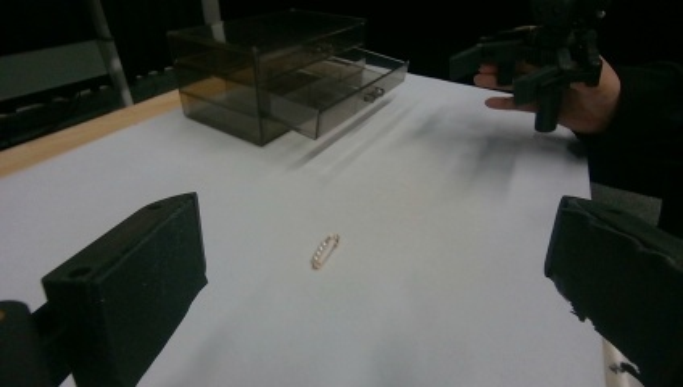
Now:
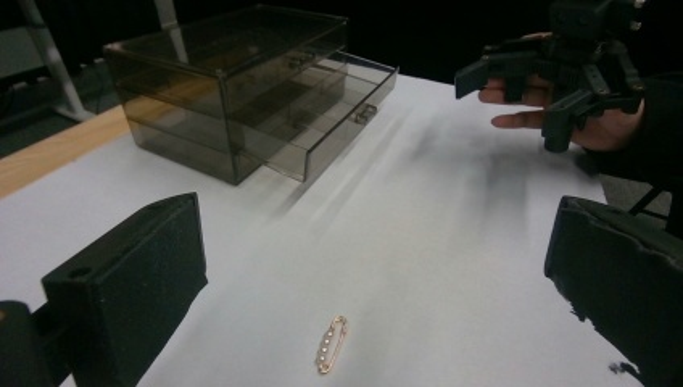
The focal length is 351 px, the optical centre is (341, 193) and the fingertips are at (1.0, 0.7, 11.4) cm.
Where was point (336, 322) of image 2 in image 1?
[330, 238]
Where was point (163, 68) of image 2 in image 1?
[210, 48]
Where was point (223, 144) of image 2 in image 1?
[253, 109]
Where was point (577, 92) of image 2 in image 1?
[545, 67]
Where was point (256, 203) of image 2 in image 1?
[277, 160]
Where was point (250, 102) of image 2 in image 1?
[279, 79]
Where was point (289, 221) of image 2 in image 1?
[302, 173]
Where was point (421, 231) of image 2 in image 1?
[413, 187]
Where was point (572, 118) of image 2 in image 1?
[539, 88]
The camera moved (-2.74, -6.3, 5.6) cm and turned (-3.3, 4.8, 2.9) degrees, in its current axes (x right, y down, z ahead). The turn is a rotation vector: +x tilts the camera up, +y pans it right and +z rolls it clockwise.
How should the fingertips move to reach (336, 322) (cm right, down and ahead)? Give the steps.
In image 1: (330, 238)
Lens distortion: small
Without the rotation = (330, 238) rotated by (3.3, -4.8, -2.9) degrees = (302, 219)
Shift in y = 219 − 322 = -103 px
Pixels from centre = 219 − 193 = 26 px
Depth = (focal length × move down − pixels from centre × move ahead) / shift = (351 × (-6.3) − 26 × 5.6) / (-103) = (-2211.3 − 145.6) / (-103) = -2356.9 / (-103) = 22.9 cm
Right of the camera = (x − centre x) × depth / focal length = (336 − 341) × 22.9 / 351 = -0.3 cm
Down from the camera = (y − centre y) × depth / focal length = (322 − 193) × 22.9 / 351 = 8.4 cm
Offset = (right, down, depth) − fingertips = (-0.3, 8.4, 22.9) − (1.0, 0.7, 11.4) = (-1.3, 7.7, 11.5) cm
Between the fingers? no
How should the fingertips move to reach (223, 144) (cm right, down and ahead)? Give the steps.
In image 1: (253, 109)
Lens distortion: small
Without the rotation = (253, 109) rotated by (3.3, -4.8, -2.9) degrees = (214, 90)
Shift in y = 90 − 144 = -54 px
Pixels from centre = 90 − 193 = -103 px
Depth = (focal length × move down − pixels from centre × move ahead) / shift = (351 × (-6.3) − (-103) × 5.6) / (-54) = (-2211.3 − (-576.8)) / (-54) = -1634.5 / (-54) = 30.3 cm
Right of the camera ≈ -10.3 cm
Down from the camera ≈ -4.3 cm
Offset = (right, down, depth) − fingertips = (-10.3, -4.3, 30.3) − (1.0, 0.7, 11.4) = (-11.3, -5.0, 18.9) cm
Between the fingers? no
